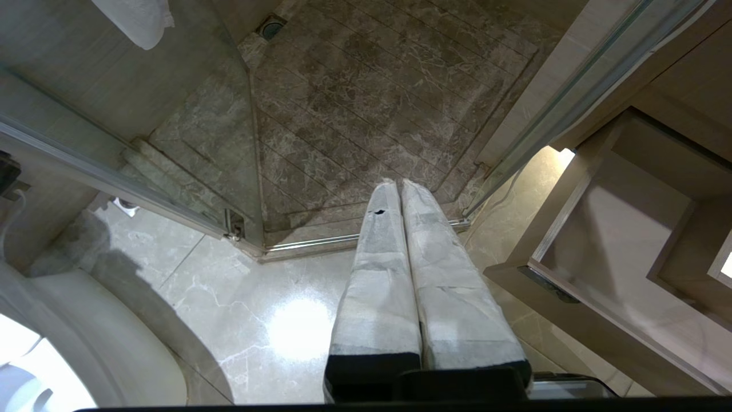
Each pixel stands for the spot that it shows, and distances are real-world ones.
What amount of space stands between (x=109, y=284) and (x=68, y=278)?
103 millimetres

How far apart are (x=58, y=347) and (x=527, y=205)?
3.834 ft

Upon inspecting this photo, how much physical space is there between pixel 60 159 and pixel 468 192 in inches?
36.83

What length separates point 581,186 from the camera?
71.1cm

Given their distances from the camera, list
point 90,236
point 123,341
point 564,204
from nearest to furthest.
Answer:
point 564,204, point 123,341, point 90,236

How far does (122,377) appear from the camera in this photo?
0.79 m

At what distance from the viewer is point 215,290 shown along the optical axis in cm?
105.7

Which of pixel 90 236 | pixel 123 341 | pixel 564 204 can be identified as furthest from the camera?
pixel 90 236

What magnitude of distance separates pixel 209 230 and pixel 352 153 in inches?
21.71

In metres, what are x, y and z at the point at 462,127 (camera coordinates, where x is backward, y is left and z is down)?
(-1.147, -0.300, -0.267)

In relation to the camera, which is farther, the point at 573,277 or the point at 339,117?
the point at 339,117

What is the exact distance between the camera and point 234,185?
83.5cm

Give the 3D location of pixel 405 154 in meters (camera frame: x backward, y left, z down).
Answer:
(-1.130, -0.119, -0.181)

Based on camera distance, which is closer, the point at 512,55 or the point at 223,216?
the point at 223,216

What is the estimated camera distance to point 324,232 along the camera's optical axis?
1059 mm

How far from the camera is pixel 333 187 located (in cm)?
110.8

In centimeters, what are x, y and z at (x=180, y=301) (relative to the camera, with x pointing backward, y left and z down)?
(-105.0, 52.6, 24.9)

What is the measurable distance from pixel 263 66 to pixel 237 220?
65.2 cm

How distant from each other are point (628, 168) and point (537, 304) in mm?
383

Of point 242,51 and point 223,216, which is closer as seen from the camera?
point 223,216

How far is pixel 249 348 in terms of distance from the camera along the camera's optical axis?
101.9cm

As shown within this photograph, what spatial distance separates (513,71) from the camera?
1.19 meters

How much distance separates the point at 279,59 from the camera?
1.22 m
